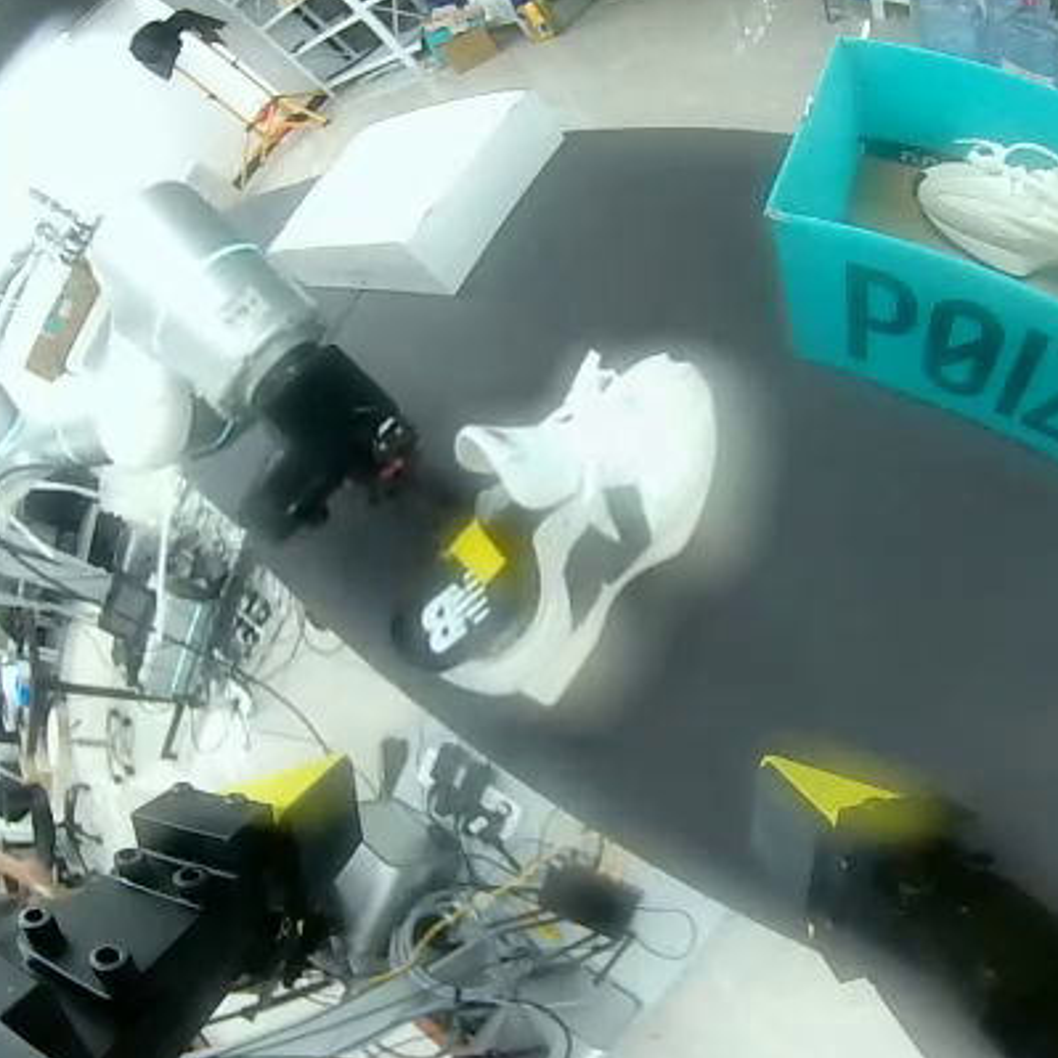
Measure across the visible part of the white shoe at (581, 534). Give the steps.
Actual size ≈ 23.5 cm
Edges: (574, 676), (592, 353)
Size in the image = √((592 − 574)² + (676 − 353)²) = 324 px
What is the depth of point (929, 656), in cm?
31.8
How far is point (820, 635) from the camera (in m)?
0.36
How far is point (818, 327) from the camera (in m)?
0.35
